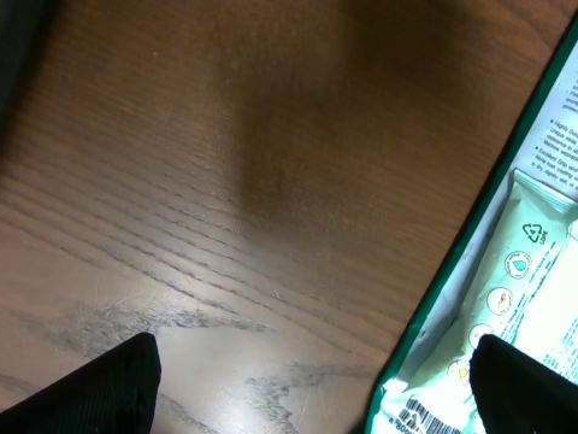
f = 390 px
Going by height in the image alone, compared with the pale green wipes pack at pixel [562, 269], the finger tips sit lower.
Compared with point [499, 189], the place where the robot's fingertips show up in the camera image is lower.
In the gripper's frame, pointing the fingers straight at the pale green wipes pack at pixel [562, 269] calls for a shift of 119 mm right and 30 mm down.
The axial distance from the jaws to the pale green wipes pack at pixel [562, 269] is 84 mm.
